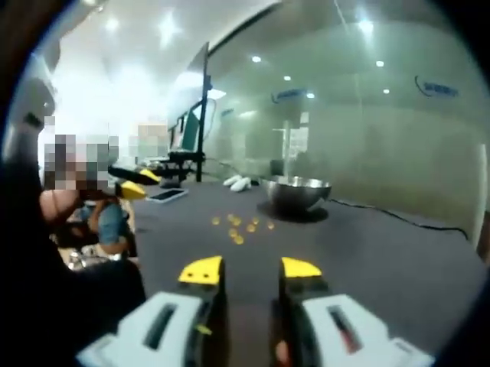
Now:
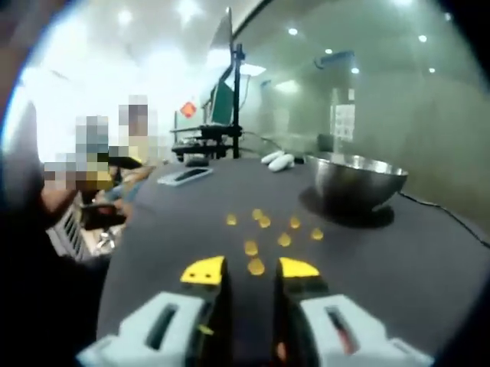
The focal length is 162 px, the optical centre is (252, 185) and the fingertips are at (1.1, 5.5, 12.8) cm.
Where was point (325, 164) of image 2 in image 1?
[274, 185]
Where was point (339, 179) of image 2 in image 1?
[282, 193]
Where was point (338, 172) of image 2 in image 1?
[282, 189]
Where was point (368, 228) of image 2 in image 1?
[307, 223]
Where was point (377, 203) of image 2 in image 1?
[309, 206]
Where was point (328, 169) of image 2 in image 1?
[275, 187]
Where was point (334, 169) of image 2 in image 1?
[279, 187]
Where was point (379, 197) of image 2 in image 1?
[311, 203]
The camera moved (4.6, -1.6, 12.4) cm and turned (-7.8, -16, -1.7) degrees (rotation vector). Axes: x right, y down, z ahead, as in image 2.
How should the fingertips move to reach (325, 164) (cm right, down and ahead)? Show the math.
Same point in image 1: (274, 185)
Lens distortion: small
Corrected for the turn = (274, 185) rotated by (7.8, 16, 1.7) degrees = (324, 163)
Disparity in x = 324 - 325 = -1 px, too small to triangulate
Depth: about 20.0 cm
Right of the camera: about 9.9 cm
Down from the camera: about -2.8 cm
Offset = (right, down, depth) - fingertips = (9.9, -2.8, 20.0) - (1.1, 5.5, 12.8) = (8.8, -8.3, 7.2) cm
If I closed now, would that point be between the fingertips? no
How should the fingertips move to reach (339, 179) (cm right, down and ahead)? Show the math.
Same point in image 1: (282, 193)
Lens distortion: small
Corrected for the turn = (282, 193) rotated by (7.8, 16, 1.7) degrees = (333, 172)
Disparity in y = 172 - 179 = -7 px, too small to triangulate
Depth: about 19.3 cm
Right of the camera: about 11.6 cm
Down from the camera: about -0.8 cm
Offset = (right, down, depth) - fingertips = (11.6, -0.8, 19.3) - (1.1, 5.5, 12.8) = (10.5, -6.3, 6.5) cm
If I closed now, would that point be between the fingertips? no
